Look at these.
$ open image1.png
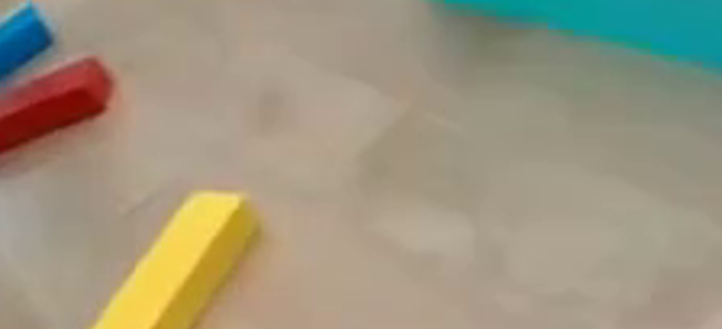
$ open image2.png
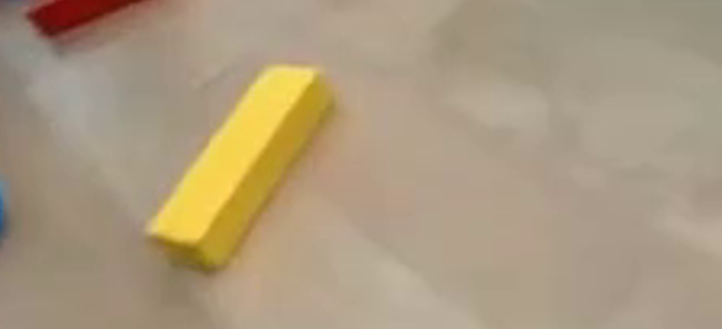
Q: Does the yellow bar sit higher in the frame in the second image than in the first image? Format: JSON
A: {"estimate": "yes"}
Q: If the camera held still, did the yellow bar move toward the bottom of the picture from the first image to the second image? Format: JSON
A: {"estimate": "no"}
